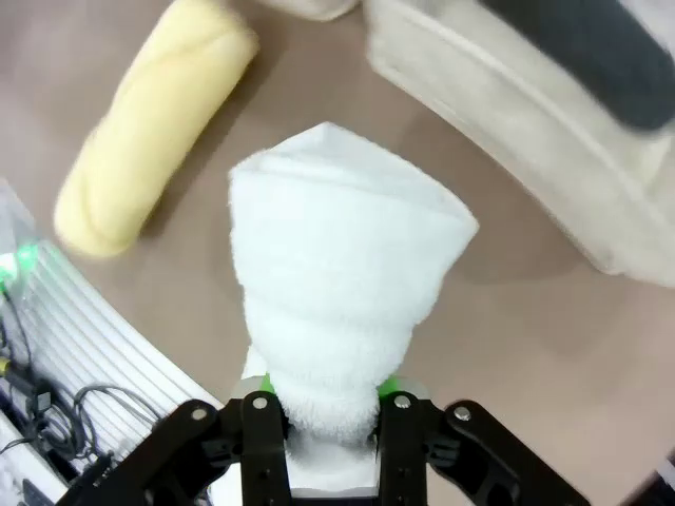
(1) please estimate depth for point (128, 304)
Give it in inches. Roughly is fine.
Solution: 13in
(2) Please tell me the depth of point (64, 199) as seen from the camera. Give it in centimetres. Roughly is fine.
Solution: 24cm
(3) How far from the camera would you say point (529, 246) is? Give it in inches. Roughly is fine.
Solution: 11in
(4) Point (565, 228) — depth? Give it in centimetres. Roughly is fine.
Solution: 27cm
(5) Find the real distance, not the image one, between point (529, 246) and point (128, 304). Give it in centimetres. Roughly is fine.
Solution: 36cm
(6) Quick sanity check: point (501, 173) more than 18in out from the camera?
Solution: no
